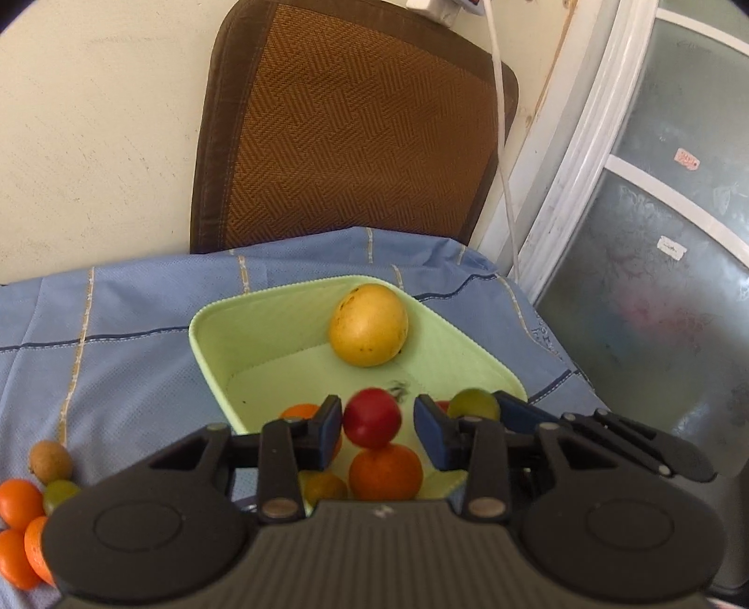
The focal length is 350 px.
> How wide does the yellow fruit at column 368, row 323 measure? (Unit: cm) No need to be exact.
6 cm
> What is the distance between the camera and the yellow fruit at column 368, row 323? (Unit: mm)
234 mm
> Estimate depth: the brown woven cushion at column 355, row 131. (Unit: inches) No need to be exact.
12 in
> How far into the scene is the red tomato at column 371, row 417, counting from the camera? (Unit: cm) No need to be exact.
14 cm
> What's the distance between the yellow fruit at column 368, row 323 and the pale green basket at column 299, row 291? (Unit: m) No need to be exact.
0.06 m
